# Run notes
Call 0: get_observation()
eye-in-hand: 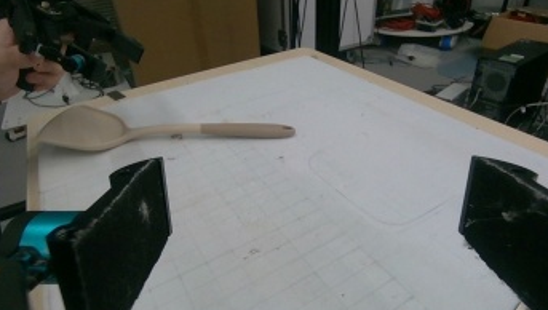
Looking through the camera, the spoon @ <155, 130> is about four hundred eighty-two millimetres away.
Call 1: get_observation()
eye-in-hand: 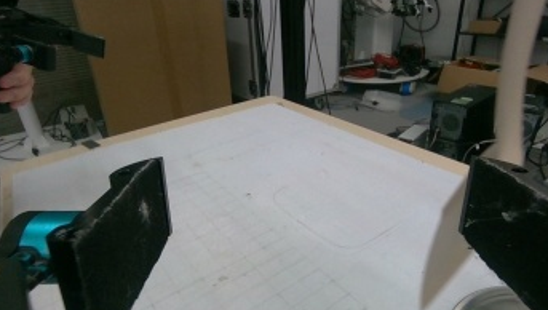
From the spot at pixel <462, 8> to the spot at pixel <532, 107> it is two thousand forty-nine millimetres.
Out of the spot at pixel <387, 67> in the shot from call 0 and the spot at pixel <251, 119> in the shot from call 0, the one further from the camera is the spot at pixel <387, 67> in the shot from call 0.
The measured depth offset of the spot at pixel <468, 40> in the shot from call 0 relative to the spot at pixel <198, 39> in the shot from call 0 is one thousand one hundred twenty-one millimetres.
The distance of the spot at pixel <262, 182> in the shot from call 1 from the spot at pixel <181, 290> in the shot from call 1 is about two hundred millimetres.
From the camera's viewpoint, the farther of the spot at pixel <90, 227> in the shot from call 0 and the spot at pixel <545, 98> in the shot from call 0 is the spot at pixel <545, 98> in the shot from call 0.
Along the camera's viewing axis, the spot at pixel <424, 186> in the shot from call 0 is three hundred sixty-one millimetres out.
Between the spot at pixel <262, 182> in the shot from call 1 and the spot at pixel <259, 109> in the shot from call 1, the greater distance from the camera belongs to the spot at pixel <259, 109> in the shot from call 1.
